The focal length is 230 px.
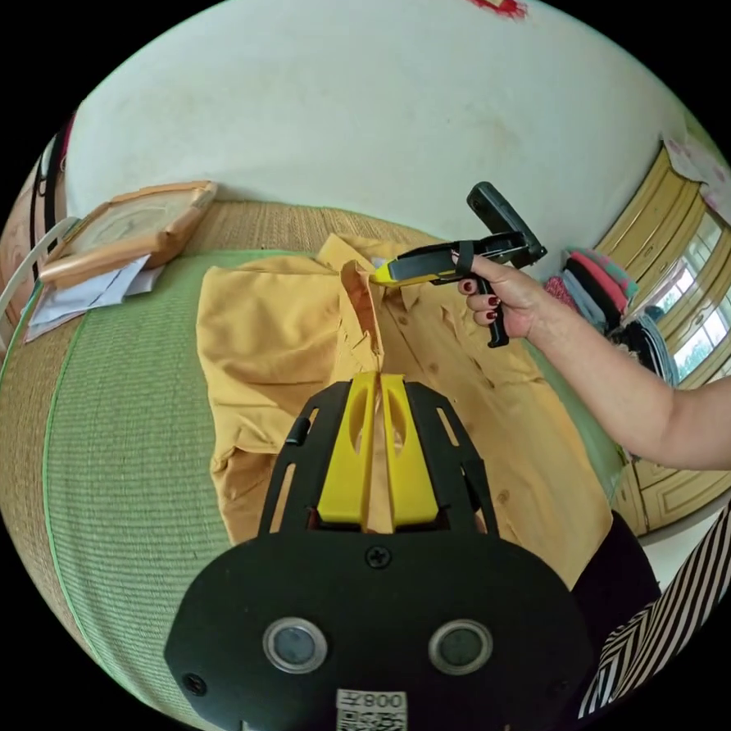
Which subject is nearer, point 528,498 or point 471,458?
point 471,458

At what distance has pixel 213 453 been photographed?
0.162 m

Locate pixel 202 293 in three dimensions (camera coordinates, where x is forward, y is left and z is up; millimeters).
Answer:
(228, 193, 87)

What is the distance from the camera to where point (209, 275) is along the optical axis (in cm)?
24.1

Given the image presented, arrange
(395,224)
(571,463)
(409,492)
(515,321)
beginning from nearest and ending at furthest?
(409,492) → (515,321) → (571,463) → (395,224)

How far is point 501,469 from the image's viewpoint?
235mm

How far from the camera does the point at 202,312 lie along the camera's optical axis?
8.45 inches

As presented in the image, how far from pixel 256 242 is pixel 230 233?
0.213 ft

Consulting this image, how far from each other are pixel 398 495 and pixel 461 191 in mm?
825

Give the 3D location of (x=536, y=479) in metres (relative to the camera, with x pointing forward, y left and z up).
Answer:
(0.236, -0.234, -0.153)

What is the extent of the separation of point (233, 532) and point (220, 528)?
2.3cm

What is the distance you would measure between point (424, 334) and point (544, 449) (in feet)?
0.869

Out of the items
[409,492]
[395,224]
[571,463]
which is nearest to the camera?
[409,492]

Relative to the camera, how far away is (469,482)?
0.214 ft

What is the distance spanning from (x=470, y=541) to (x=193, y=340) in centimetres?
28.7

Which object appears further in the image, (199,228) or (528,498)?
(199,228)

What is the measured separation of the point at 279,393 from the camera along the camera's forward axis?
0.191m

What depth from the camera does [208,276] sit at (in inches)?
9.48

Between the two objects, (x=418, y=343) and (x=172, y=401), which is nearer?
(x=172, y=401)

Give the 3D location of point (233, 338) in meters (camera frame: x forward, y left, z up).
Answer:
(0.210, 0.132, 0.028)

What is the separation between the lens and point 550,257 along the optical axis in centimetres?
88.3

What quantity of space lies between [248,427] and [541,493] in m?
0.357

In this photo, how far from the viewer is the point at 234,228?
36.3cm
